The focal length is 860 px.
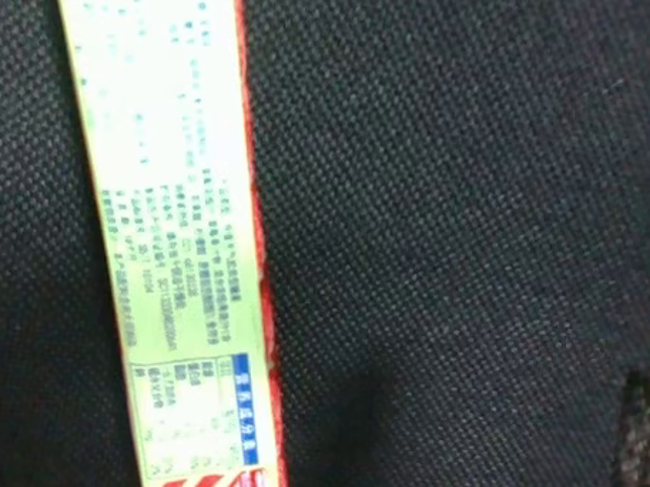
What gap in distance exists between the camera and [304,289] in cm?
18.7

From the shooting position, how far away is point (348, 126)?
0.174 metres

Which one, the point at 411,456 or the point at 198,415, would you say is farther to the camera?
the point at 411,456

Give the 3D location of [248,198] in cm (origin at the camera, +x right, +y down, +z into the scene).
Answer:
(-1.4, -0.8, 15.6)

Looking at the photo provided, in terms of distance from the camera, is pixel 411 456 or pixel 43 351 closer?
pixel 43 351

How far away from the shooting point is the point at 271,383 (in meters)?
0.175

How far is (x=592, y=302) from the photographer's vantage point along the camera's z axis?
0.205 metres

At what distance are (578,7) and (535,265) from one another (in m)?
0.057

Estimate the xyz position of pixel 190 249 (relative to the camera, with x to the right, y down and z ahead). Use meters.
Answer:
(-0.025, 0.001, 0.158)

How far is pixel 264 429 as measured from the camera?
7.04 inches

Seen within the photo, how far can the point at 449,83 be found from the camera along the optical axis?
0.175 meters

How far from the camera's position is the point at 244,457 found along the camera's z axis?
18.1 cm

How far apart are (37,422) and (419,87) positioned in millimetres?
109

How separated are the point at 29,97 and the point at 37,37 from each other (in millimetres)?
11

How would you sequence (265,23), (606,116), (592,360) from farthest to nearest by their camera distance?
(592,360) > (606,116) > (265,23)

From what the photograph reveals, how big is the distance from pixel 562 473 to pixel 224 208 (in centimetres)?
12.3

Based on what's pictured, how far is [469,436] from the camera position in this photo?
214 millimetres

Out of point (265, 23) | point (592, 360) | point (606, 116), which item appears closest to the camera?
point (265, 23)

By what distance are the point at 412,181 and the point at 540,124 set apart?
0.029 m

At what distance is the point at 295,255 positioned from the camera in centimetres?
18.4

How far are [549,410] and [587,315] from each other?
0.087 ft

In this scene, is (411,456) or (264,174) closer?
(264,174)

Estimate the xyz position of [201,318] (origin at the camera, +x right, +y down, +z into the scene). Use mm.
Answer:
(-24, 14, 164)
